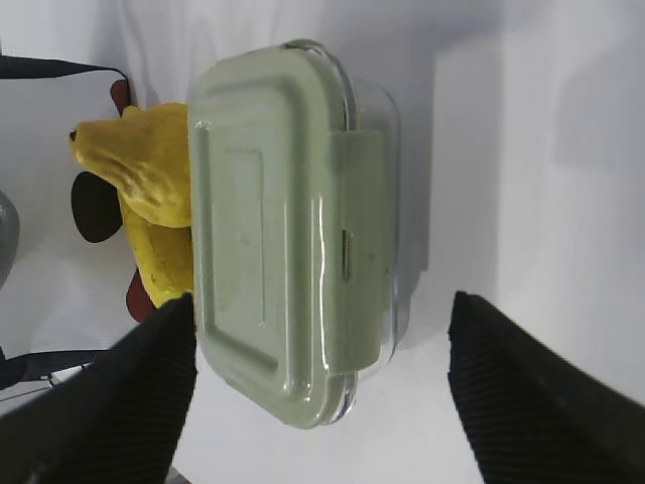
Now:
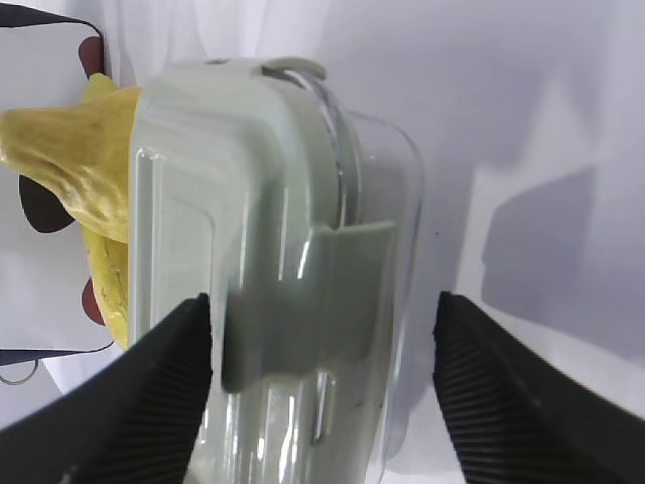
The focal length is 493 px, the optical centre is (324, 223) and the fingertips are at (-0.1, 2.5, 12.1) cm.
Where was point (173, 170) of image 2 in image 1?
[226, 130]
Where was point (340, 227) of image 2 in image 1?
[347, 130]
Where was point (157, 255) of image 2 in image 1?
[218, 196]
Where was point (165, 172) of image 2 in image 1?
[219, 134]
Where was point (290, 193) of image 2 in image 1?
[313, 115]
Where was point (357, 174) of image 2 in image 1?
[354, 101]
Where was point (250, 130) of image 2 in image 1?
[283, 81]
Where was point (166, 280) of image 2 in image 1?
[227, 211]
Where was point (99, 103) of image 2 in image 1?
[147, 114]
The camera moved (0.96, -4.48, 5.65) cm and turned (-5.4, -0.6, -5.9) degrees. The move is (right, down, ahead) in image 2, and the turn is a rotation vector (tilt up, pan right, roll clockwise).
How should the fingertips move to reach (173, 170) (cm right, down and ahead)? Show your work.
Same point in image 1: (226, 130)
Lens distortion: small
With the camera's turn undone = (226, 130) rotated by (5.4, 0.6, 5.9) degrees = (242, 72)
Shift in y = 72 − 170 = -98 px
Pixels from centre = 72 − 223 = -151 px
Depth = (focal length × move down − pixels from centre × move ahead) ÷ shift = (493 × (-4.48) − (-151) × 5.65) ÷ (-98) = (-2208.64 − (-853.15)) ÷ (-98) = -1355.49 ÷ (-98) = 13.8 cm
Right of the camera = (x − centre x) × depth ÷ focal length = (173 − 324) × 13.8 ÷ 493 = -4.2 cm
Down from the camera = (y − centre y) × depth ÷ focal length = (170 − 223) × 13.8 ÷ 493 = -1.5 cm
Offset = (right, down, depth) − fingertips = (-4.2, -1.5, 13.8) − (-0.1, 2.5, 12.1) = (-4.1, -4.0, 1.7) cm
Between the fingers? no
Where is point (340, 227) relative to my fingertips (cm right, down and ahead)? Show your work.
Same point in image 1: (347, 130)
Lens distortion: small
With the camera's turn undone = (347, 130) rotated by (5.4, 0.6, 5.9) degrees = (365, 84)
Shift in y = 84 − 227 = -143 px
Pixels from centre = 84 − 223 = -139 px
Depth = (focal length × move down − pixels from centre × move ahead) ÷ shift = (493 × (-4.48) − (-139) × 5.65) ÷ (-143) = (-2208.64 − (-785.35)) ÷ (-143) = -1423.29 ÷ (-143) = 10.0 cm
Right of the camera = (x − centre x) × depth ÷ focal length = (340 − 324) × 10.0 ÷ 493 = 0.3 cm
Down from the camera = (y − centre y) × depth ÷ focal length = (227 − 223) × 10.0 ÷ 493 = 0.1 cm
Offset = (right, down, depth) − fingertips = (0.3, 0.1, 10.0) − (-0.1, 2.5, 12.1) = (0.4, -2.4, -2.1) cm
Between the fingers? no
